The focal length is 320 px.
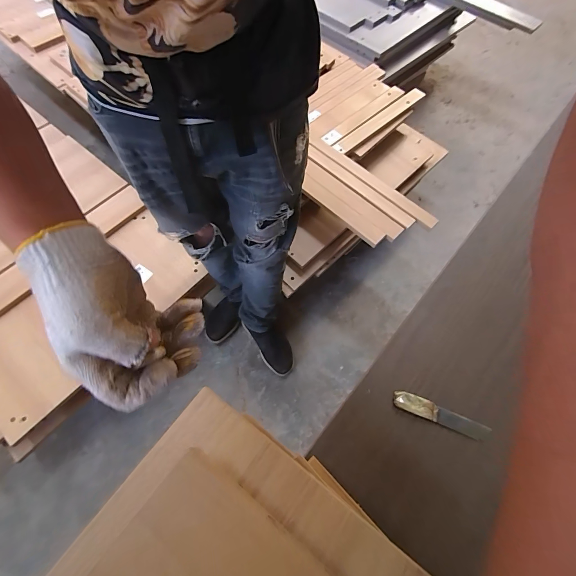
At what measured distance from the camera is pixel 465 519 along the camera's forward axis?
313mm

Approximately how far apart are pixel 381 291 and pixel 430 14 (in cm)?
122.5

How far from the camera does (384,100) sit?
43.36 inches

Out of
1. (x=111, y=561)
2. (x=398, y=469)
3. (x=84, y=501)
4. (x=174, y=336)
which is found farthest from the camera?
(x=84, y=501)

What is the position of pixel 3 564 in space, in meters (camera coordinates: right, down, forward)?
(-0.694, 0.675, 0.776)

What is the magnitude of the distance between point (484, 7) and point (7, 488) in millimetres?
2325

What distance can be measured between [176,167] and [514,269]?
54.1 centimetres

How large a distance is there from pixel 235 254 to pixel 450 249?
2.774 ft

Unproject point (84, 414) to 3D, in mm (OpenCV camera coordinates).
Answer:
(-600, 373, 939)

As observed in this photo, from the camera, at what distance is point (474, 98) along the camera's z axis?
5.233ft

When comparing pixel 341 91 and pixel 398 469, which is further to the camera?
pixel 341 91

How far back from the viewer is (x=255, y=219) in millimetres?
678

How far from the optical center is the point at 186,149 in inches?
20.00

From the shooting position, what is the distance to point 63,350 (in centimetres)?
22.3

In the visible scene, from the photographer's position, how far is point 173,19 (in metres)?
0.293

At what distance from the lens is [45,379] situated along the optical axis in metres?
0.801

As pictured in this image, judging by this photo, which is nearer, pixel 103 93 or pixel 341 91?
pixel 103 93

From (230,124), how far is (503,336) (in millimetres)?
473

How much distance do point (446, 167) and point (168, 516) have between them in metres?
1.499

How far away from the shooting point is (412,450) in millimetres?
341

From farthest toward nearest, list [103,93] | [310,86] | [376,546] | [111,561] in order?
[310,86] > [103,93] > [376,546] > [111,561]

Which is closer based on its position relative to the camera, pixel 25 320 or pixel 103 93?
pixel 103 93

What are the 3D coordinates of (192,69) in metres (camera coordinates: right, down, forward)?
(-0.126, -0.288, 0.419)
